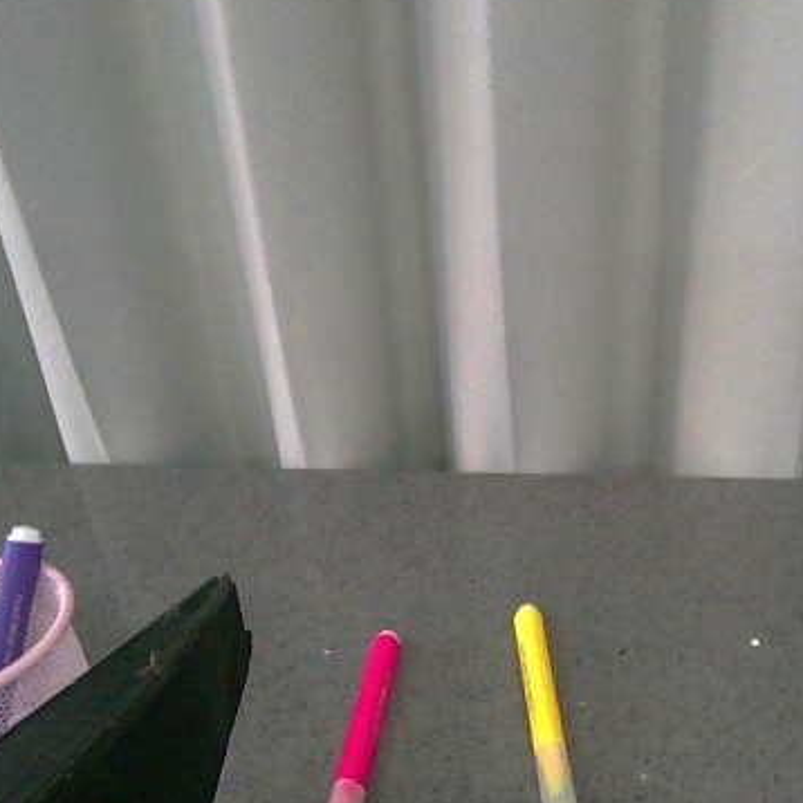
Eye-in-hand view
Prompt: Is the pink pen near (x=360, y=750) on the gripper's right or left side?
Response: Pretty sure it's left.

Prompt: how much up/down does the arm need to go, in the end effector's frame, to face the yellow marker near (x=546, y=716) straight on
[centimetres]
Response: 28.0 centimeters down in the tool frame.

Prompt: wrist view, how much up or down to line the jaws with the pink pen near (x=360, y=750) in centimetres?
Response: A correction of 28.4 centimeters down.

